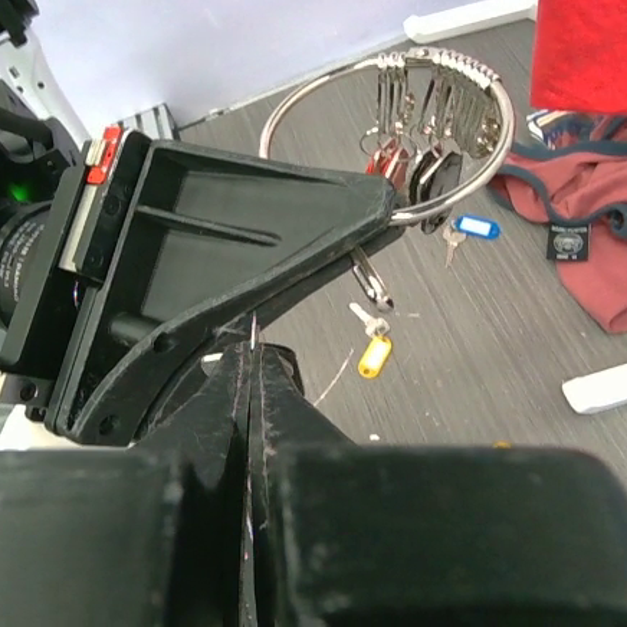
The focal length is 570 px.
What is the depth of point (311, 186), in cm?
16.8
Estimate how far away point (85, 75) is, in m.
0.800
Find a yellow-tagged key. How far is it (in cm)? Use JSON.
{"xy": [377, 353], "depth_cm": 59.3}
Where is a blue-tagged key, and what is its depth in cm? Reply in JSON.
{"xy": [473, 225], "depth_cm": 63.2}
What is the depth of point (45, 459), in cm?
3.4
